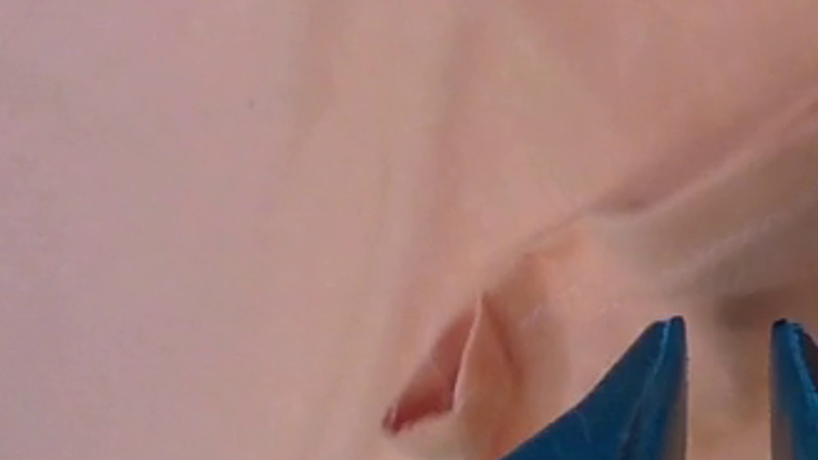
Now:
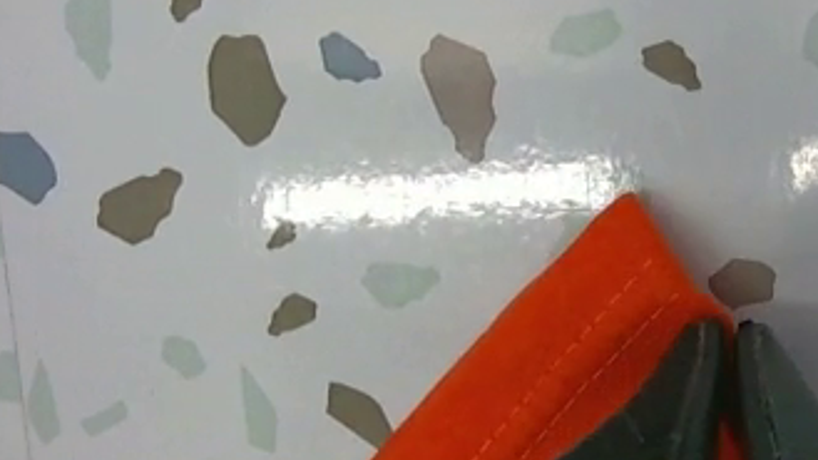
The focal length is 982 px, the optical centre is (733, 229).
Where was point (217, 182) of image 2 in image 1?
out of view
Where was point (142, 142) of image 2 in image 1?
out of view
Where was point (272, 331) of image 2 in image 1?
out of view
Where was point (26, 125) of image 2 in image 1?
out of view
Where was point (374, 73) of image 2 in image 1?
out of view
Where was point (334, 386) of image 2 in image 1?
out of view
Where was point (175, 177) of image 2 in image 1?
out of view
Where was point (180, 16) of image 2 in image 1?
out of view
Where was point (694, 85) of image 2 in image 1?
out of view
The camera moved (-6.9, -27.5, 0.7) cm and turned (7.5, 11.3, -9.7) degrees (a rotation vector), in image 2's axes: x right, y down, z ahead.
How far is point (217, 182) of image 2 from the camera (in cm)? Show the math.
In image 1: out of view, so can't triangulate
Depth by eye: about 17.0 cm
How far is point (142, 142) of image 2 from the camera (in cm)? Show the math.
In image 1: out of view, so can't triangulate
Depth by eye: about 17.2 cm
